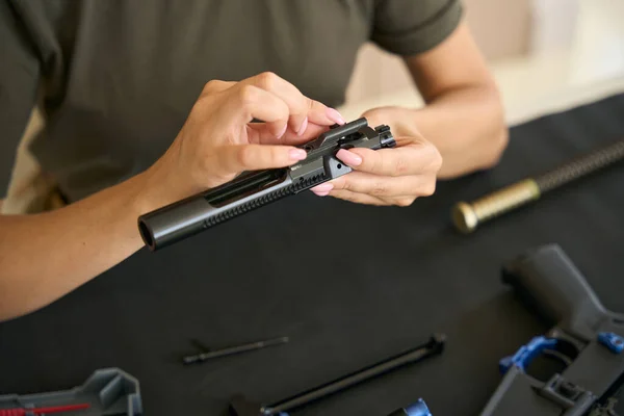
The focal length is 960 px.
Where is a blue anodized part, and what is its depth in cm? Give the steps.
Position in the image: (526, 354)
Opposite edges: (499, 369), (552, 338)
Span in the image = √((552 - 499)² + (369 - 338)²) = 61 px
Actual span ≈ 4.4 cm
Distance = focal length · actual span / span in the image = 960 · 4.4 / 61 = 69.2 cm
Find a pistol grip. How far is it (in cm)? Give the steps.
Position in the image: (556, 290)
Opposite edges: (518, 257), (598, 327)
Span in the image = √((598 - 518)² + (327 - 257)²) = 106 px
Actual span ≈ 8.0 cm
Distance = focal length · actual span / span in the image = 960 · 8.0 / 106 = 72.5 cm
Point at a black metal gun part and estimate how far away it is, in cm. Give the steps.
Position in the image: (261, 186)
Opposite edges: (143, 238), (388, 130)
Span in the image = √((388 - 143)² + (238 - 130)²) = 268 px
Actual span ≈ 16.6 cm
Distance = focal length · actual span / span in the image = 960 · 16.6 / 268 = 59.5 cm
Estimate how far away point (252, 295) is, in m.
0.762
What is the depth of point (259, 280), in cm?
77.5
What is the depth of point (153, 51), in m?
0.775
